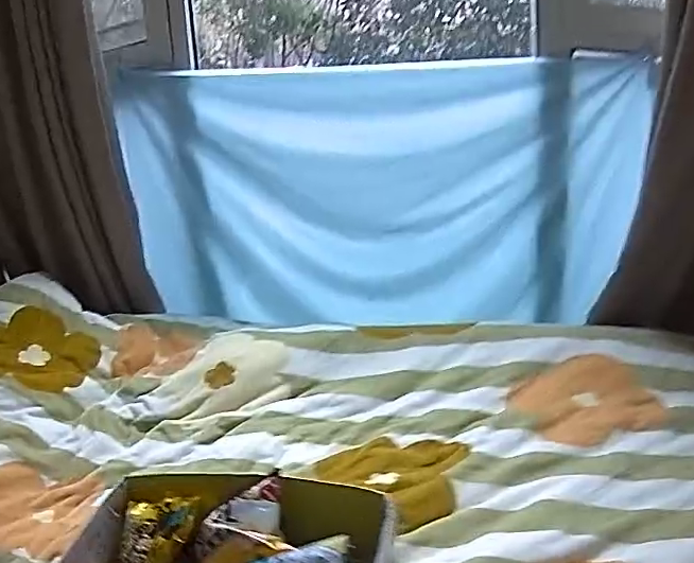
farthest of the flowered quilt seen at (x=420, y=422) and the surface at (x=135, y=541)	the flowered quilt seen at (x=420, y=422)
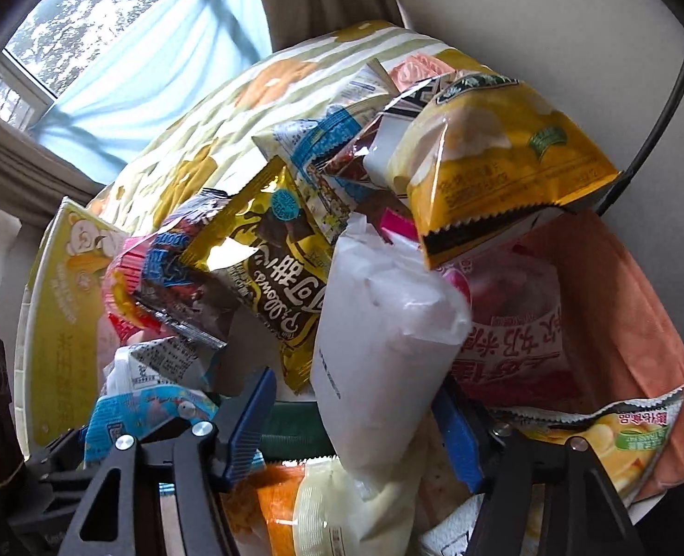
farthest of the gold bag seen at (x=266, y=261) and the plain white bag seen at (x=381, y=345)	the gold bag
